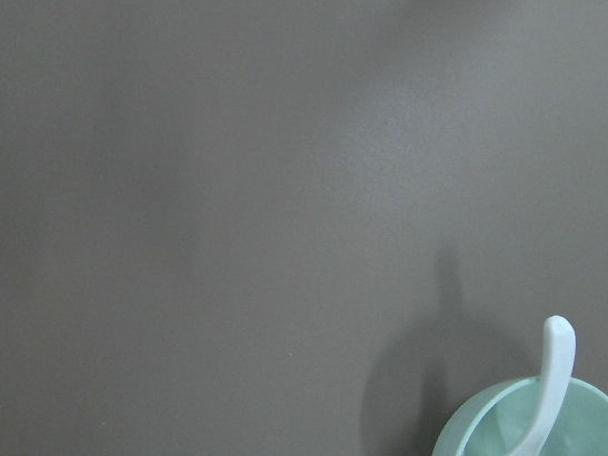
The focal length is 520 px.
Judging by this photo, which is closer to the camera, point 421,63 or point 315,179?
point 315,179

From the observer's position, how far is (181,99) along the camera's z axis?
0.302 meters

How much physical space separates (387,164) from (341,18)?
0.100 metres

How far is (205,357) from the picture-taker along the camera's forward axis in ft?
0.924

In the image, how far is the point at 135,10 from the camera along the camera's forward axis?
0.302 metres

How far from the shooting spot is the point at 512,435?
317mm

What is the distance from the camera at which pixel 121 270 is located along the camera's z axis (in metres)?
0.276

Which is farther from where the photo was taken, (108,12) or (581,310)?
(581,310)

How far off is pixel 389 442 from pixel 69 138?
25.1 centimetres

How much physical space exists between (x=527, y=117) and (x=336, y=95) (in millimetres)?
145

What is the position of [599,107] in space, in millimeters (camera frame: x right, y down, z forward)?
(223, -91, 397)

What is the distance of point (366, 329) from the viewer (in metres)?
0.312

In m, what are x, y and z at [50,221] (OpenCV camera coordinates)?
(-0.133, -0.003, 0.270)

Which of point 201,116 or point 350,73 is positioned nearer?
point 201,116

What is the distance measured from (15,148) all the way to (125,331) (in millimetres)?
113

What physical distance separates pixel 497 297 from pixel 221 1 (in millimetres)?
257

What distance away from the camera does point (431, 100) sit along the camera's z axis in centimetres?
35.3

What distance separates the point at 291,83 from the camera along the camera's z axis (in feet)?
1.063

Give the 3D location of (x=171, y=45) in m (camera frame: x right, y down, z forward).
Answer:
(-0.078, -0.107, 0.305)

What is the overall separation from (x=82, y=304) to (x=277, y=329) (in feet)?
0.348

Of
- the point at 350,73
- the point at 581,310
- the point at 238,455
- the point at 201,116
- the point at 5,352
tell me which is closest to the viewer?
the point at 5,352

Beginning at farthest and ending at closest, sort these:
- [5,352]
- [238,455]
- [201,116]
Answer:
[201,116] → [238,455] → [5,352]

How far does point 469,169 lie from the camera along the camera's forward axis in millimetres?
353
